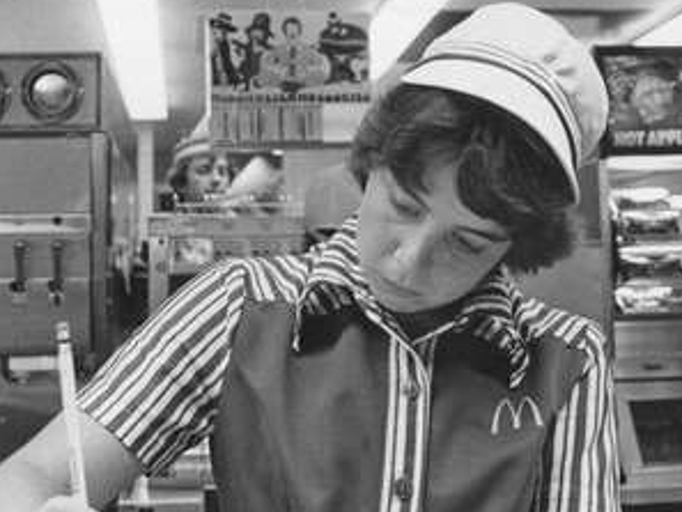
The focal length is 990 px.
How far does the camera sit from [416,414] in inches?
42.1

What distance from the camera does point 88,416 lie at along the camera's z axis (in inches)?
43.4

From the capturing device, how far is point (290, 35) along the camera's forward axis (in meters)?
3.10

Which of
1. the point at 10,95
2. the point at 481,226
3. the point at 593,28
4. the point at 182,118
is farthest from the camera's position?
the point at 182,118

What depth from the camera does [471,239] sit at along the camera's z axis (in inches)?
40.6

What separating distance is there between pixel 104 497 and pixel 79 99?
2.33 metres

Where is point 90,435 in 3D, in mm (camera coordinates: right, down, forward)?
(-280, 199, 1090)

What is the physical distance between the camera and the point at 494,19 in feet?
3.33

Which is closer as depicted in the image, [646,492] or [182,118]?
[646,492]

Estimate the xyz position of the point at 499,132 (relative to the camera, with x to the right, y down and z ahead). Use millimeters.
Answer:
(155, -123, 984)

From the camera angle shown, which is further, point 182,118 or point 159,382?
point 182,118

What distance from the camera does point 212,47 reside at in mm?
3041

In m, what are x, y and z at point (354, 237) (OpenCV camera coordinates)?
(0.01, -0.02, 1.16)

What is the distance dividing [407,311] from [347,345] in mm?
76

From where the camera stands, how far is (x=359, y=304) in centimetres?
110

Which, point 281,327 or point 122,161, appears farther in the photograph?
point 122,161

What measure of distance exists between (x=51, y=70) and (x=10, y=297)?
769 millimetres

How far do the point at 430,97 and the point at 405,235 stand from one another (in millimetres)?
144

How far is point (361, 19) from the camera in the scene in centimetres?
313

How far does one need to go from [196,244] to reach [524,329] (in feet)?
6.94

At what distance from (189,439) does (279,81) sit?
80.9 inches

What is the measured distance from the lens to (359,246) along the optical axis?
110 centimetres

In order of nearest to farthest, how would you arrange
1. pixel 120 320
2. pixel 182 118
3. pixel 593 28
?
1. pixel 120 320
2. pixel 593 28
3. pixel 182 118
